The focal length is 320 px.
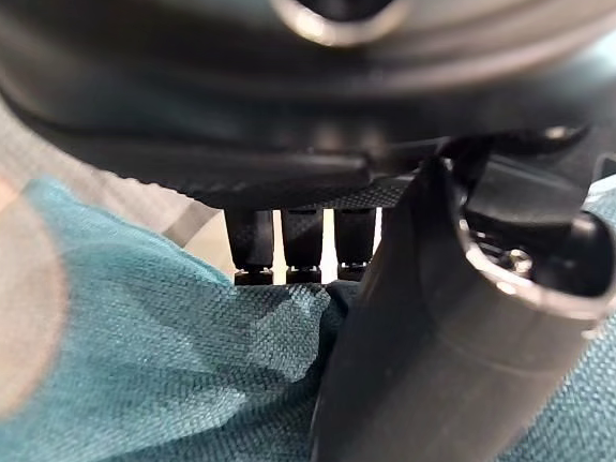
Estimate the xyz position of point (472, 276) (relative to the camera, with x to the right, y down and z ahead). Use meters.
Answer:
(0.030, 0.008, 0.057)

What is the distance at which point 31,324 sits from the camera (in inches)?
5.36

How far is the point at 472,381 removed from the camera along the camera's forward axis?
6.4 centimetres

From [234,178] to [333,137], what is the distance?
0.084 ft

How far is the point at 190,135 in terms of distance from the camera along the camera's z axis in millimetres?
60

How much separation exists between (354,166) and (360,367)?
5.0cm

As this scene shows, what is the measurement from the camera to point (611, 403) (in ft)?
0.251

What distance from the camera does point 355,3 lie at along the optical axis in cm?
4.8

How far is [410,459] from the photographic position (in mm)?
76

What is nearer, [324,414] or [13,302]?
[324,414]

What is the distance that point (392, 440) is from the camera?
7.6 cm

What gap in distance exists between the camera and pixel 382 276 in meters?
0.076

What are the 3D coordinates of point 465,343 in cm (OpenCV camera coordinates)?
(3.1, 2.2, 6.2)

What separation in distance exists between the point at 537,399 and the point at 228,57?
8.8 cm

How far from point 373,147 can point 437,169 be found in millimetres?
14

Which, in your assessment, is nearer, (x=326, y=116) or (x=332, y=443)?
(x=326, y=116)

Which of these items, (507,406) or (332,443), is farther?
(332,443)

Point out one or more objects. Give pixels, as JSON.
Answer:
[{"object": "cloth", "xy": [186, 381]}]
